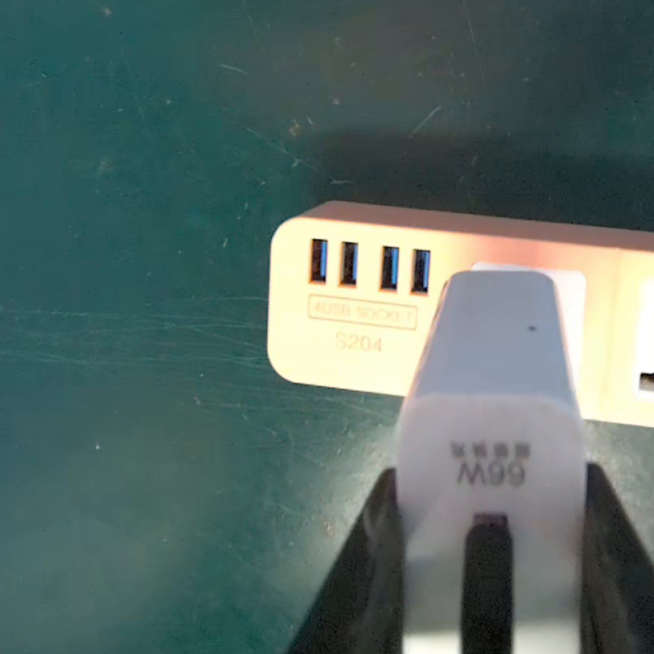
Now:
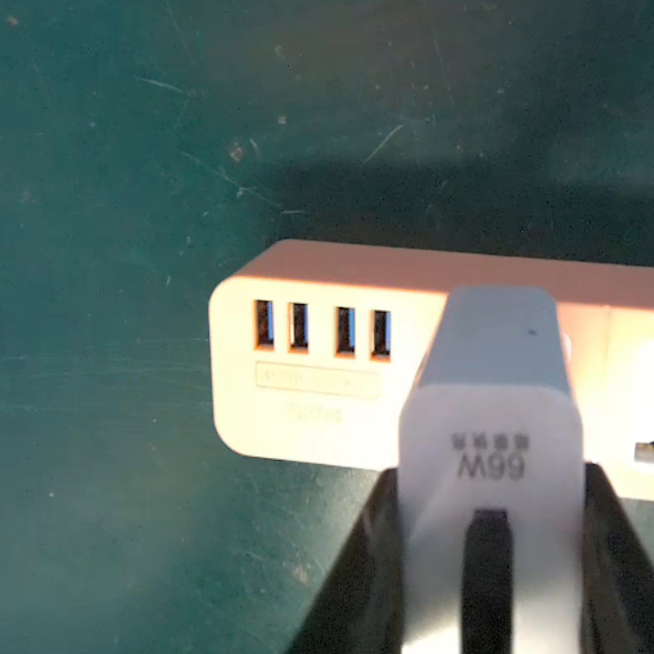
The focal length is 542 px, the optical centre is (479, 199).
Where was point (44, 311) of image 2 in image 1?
[109, 270]
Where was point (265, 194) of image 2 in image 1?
[317, 165]
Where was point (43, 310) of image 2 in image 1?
[107, 269]
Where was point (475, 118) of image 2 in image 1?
[504, 102]
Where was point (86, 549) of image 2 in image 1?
[126, 501]
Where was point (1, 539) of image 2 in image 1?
[45, 491]
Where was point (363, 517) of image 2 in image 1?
on the gripper
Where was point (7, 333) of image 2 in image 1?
[72, 290]
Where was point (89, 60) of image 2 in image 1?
[171, 46]
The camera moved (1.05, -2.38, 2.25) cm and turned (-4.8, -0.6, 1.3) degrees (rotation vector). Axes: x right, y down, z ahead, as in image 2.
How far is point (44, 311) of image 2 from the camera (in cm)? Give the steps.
Match in image 1: (109, 270)
Lens distortion: small, but non-square pixels can throw off triangulation
Depth by eye ≈ 17.9 cm
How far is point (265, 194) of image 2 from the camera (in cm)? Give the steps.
Match in image 1: (317, 165)
Lens distortion: small
Without the rotation = (317, 165) rotated by (4.8, 0.6, -1.3) degrees = (321, 123)
Disparity in y = 123 − 194 = -71 px
Pixels from centre = 123 − 199 = -76 px
Depth = (focal length × move down − pixels from centre × move ahead) / disparity = (542 × (-2.38) − (-76) × 2.25) / (-71) = (-1289.96 − (-171)) / (-71) = -1118.96 / (-71) = 15.8 cm
